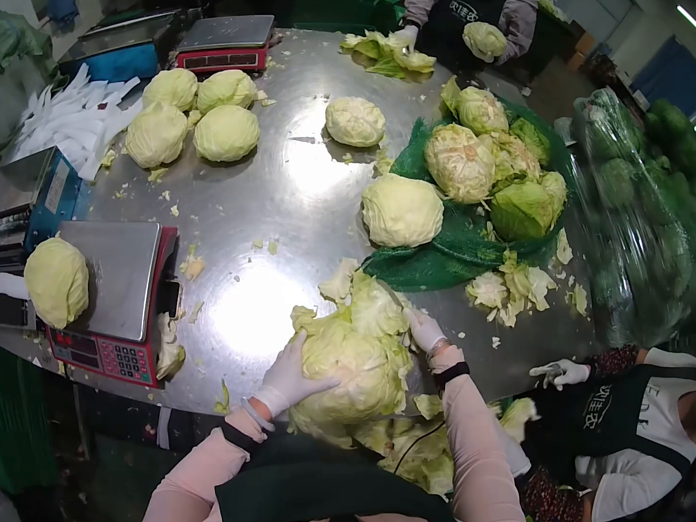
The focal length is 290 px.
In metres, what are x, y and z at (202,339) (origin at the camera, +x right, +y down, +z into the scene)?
(-0.281, 0.156, 0.508)

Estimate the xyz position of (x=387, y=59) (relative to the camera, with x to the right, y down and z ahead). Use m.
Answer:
(0.152, -0.702, 0.846)

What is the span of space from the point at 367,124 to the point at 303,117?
184mm

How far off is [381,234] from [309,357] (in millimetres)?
280

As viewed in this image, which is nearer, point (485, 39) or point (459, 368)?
point (459, 368)

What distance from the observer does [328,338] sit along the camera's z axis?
18.93 inches

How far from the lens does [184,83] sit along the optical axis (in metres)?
0.60

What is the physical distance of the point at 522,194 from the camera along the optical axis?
626 mm

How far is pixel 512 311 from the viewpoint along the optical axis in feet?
2.19

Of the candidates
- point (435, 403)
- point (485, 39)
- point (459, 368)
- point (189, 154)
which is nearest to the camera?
point (459, 368)

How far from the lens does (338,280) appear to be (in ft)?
1.94

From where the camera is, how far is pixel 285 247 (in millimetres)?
599

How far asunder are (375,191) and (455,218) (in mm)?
231

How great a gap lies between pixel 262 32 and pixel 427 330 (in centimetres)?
96.0

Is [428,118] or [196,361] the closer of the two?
[196,361]

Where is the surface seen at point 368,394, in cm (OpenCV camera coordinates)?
(3.7, 22.0, 44.9)

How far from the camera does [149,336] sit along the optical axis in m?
0.41

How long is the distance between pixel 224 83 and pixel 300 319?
60.5cm

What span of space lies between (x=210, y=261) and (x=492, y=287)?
65.3 cm

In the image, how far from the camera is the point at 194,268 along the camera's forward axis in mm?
540

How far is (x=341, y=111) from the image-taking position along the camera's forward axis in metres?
0.66

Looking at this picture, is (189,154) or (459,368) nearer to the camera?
(459,368)

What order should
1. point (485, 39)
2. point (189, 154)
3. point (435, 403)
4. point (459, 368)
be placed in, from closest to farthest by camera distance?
point (459, 368), point (435, 403), point (189, 154), point (485, 39)
